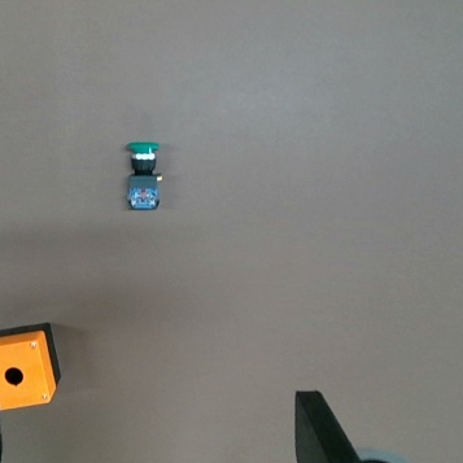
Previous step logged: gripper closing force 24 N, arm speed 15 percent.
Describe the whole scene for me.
A plain grey surface takes up most of the view, with a small push-button part with a green cap and a blue lower section lying in the upper left. An orange and black box with a round hole is cut off by the left edge. A black gripper-like piece pokes in at the bottom right, with a bit of something pale blue beside it.
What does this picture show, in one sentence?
A view of a grey surface with a green-capped push-button part, part of an orange and black box with a hole in it, and a dark gripper-like piece at the bottom edge.
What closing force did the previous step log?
24 N
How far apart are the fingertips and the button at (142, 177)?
43.7 centimeters
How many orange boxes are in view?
Just one
